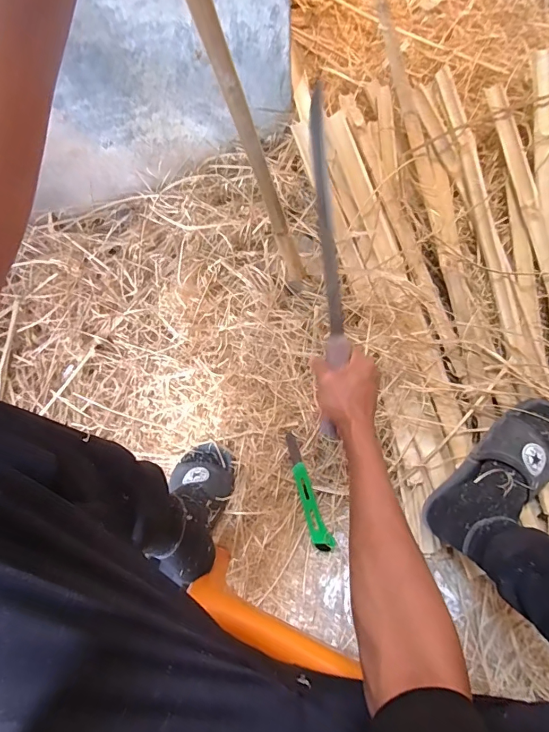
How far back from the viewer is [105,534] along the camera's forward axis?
295 mm

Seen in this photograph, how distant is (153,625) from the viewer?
28.1 cm

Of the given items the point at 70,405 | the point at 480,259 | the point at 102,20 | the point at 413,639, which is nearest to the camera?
the point at 413,639

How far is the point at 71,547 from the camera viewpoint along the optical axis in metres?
0.273

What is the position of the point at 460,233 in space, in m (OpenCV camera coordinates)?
(0.313, -0.223, 0.712)

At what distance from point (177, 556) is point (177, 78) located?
723 mm

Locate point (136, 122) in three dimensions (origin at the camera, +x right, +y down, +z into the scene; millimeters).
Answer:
(-238, -419, 728)

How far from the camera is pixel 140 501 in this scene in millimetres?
455

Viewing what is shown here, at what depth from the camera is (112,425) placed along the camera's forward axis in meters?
0.782

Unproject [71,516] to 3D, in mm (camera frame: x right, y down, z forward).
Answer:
(-136, 101, 284)

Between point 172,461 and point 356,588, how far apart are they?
461mm

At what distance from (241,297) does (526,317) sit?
1.570 ft

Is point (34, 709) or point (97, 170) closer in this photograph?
point (34, 709)

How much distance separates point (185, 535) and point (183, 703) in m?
0.259

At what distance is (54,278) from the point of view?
84.2cm

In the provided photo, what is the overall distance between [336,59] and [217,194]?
1.811 feet

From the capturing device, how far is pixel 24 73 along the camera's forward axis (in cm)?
16.6

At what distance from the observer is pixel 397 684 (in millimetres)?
307

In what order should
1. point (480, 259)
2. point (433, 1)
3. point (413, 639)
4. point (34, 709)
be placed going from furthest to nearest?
point (433, 1) → point (480, 259) → point (413, 639) → point (34, 709)

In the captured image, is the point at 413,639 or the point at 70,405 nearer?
the point at 413,639

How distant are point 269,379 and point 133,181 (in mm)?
488

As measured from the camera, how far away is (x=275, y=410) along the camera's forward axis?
2.294 ft

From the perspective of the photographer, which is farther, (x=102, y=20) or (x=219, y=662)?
(x=102, y=20)
